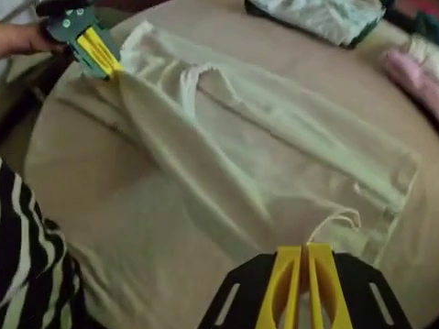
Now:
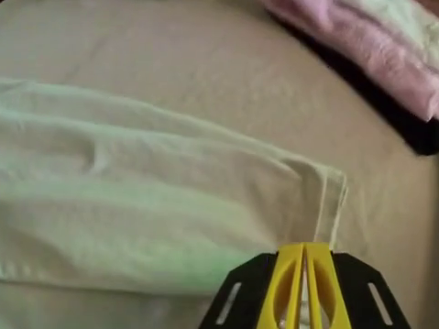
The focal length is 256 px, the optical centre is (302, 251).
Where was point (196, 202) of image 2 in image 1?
[351, 150]
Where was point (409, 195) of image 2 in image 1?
out of view
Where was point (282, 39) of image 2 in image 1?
[392, 89]
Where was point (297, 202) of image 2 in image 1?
[395, 165]
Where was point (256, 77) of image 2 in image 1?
[379, 106]
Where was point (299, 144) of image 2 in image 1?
[398, 142]
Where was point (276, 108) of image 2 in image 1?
[388, 123]
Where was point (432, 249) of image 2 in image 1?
out of view
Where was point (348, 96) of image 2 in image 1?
[424, 126]
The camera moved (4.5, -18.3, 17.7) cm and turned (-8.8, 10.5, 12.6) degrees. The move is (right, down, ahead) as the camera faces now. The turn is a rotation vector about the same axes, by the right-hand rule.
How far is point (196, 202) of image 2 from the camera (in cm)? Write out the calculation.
Same point in image 1: (351, 150)
Lens distortion: too large to triangulate
Depth by eye: about 18.0 cm
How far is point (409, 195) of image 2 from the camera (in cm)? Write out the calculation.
Same point in image 1: out of view, so can't triangulate
Depth by eye: about 25.3 cm
